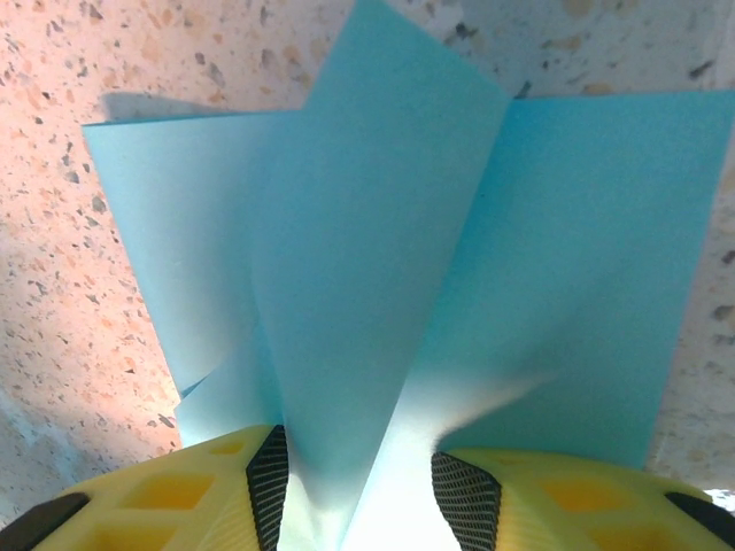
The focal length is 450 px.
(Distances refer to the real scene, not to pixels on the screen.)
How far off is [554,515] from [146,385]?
0.317 ft

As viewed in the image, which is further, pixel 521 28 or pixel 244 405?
pixel 244 405

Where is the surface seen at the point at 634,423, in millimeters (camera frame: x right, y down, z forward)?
(41, 22, 69)

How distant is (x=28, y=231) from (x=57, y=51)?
4.4cm

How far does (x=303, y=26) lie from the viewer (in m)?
0.060

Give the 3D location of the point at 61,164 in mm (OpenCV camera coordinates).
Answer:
(-60, -23, 87)

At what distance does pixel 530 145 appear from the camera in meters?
0.056

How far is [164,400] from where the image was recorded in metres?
0.112

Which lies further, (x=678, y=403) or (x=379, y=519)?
(x=379, y=519)

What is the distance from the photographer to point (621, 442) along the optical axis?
2.81 inches

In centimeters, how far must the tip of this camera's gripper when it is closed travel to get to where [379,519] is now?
2.2

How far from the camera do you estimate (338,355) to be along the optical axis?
0.081 meters

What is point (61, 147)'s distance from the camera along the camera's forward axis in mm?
85

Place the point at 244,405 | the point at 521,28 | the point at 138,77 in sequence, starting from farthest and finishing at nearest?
the point at 244,405
the point at 138,77
the point at 521,28

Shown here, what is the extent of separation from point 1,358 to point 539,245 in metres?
0.152

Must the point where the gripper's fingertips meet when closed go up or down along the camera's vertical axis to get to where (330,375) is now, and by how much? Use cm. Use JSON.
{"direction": "up", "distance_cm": 1.7}

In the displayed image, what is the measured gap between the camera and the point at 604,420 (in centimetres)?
7.0

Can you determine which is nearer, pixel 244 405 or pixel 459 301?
pixel 459 301

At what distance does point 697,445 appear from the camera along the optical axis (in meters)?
0.068

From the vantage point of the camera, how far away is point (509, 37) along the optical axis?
0.173 feet

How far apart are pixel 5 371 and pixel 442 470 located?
0.135 meters

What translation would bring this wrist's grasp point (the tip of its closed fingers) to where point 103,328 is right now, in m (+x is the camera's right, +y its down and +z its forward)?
(-0.065, -0.023, 0.014)

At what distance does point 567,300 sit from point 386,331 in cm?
2.8

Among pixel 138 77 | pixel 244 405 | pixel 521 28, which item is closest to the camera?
pixel 521 28

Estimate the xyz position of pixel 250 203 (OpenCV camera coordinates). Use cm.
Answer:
(-1.9, -1.3, 7.4)

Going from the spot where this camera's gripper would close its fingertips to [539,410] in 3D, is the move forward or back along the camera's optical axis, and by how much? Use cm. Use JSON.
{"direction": "back", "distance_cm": 2.0}
